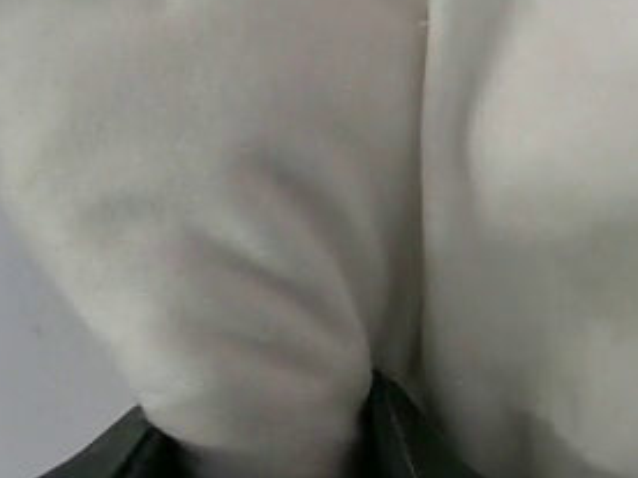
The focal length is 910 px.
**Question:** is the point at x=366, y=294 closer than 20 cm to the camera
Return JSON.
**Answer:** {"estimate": true}

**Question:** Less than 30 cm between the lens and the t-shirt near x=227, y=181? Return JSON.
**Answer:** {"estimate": true}

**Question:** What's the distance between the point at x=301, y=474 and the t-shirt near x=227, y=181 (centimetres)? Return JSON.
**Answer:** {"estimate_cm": 4.0}

